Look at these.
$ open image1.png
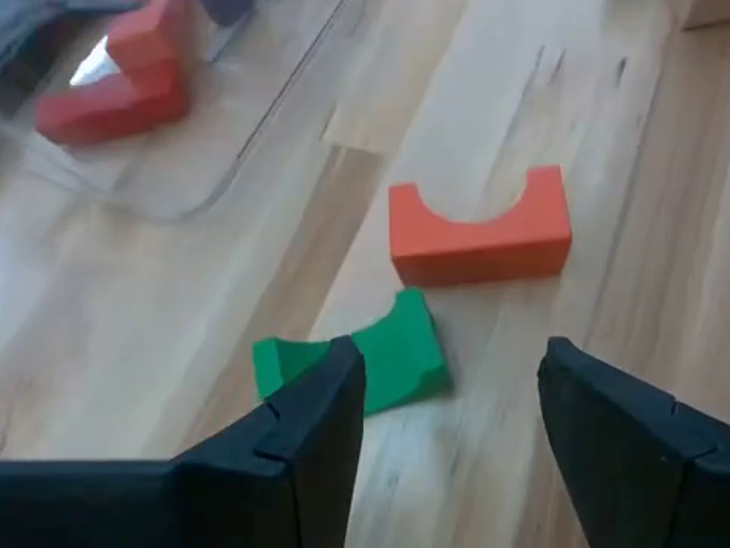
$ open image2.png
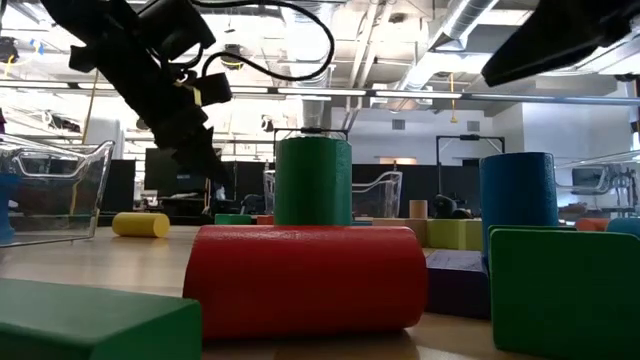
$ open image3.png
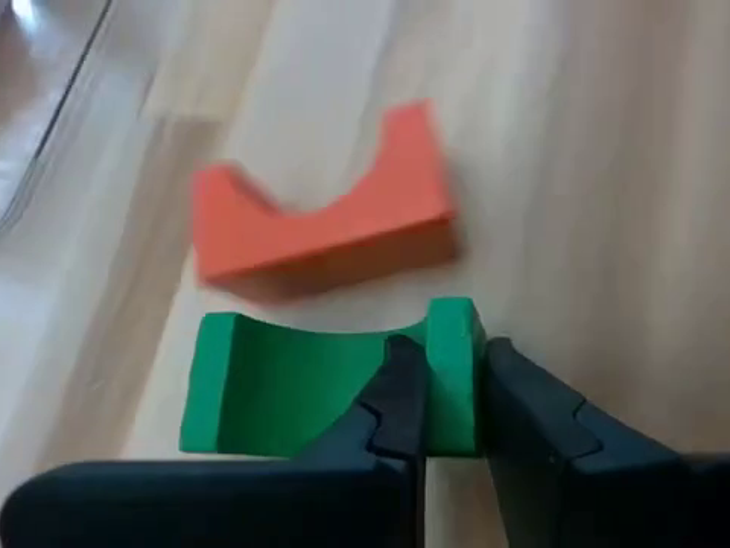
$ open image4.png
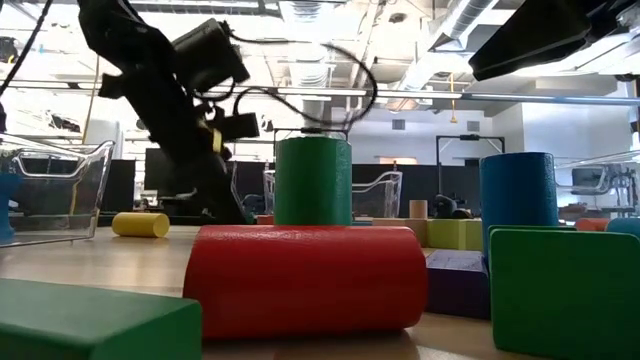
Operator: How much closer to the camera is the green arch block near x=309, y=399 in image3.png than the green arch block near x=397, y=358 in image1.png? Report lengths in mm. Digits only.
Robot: 57
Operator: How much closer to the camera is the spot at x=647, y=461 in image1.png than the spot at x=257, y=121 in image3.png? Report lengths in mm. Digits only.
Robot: 96
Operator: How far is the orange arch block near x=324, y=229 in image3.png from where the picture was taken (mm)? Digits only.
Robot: 106
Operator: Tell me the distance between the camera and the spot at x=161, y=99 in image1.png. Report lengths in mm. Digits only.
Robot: 250
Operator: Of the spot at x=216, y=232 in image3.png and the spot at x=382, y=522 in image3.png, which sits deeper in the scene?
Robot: spot at x=216, y=232 in image3.png
